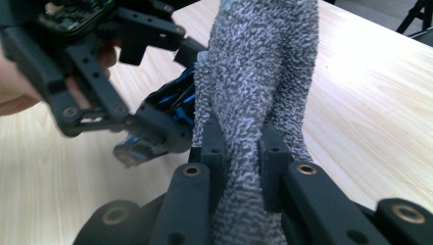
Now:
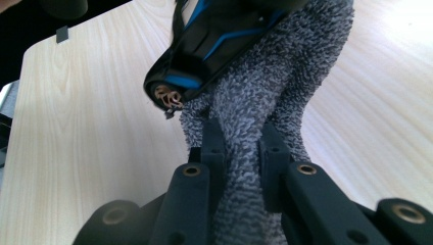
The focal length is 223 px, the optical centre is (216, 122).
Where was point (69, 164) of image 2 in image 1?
[51, 192]
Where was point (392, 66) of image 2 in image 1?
[313, 101]
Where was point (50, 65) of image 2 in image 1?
hidden
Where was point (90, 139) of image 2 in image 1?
[70, 168]
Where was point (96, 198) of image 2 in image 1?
[76, 220]
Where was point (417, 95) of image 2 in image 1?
[328, 123]
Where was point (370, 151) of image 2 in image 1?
hidden
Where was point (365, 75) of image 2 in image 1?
hidden
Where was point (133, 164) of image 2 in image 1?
[108, 189]
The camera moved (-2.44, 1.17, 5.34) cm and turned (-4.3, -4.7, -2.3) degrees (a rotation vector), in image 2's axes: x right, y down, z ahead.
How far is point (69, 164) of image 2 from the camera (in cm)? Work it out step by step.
Same point in image 1: (51, 192)
Lens distortion: small
Without the rotation = (51, 192) rotated by (4.3, 4.7, 2.3) degrees = (78, 165)
Shift in x = 78 - 69 = 9 px, too small to triangulate
Depth: about 23.1 cm
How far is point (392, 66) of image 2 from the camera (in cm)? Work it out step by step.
Same point in image 1: (313, 101)
Lens distortion: small
Without the rotation = (313, 101) rotated by (4.3, 4.7, 2.3) degrees = (338, 87)
Shift in x = 338 - 392 = -54 px
Pixels from centre = 338 - 216 = 122 px
Depth = (focal length * move right - pixels from centre * move ahead) / shift = (223 * (-2.44) - 122 * 5.34) / (-54) = (-544.12 - 651.48) / (-54) = -1195.6 / (-54) = 22.1 cm
